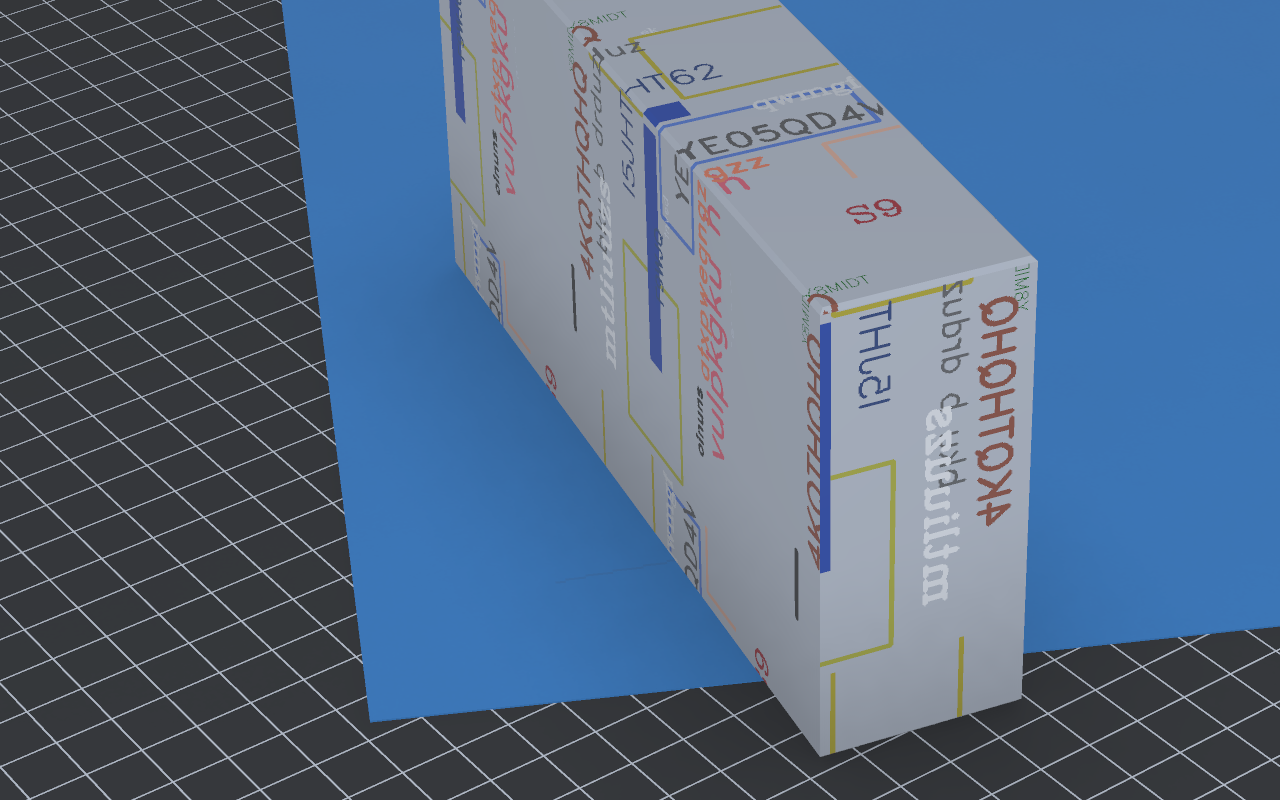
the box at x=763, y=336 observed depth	57.6cm
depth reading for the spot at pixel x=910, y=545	58.1cm
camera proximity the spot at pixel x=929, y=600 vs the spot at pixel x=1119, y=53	the spot at pixel x=929, y=600
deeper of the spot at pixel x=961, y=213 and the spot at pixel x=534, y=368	the spot at pixel x=534, y=368
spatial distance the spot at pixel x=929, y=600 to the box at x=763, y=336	5.1cm
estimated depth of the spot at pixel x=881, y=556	58.0cm
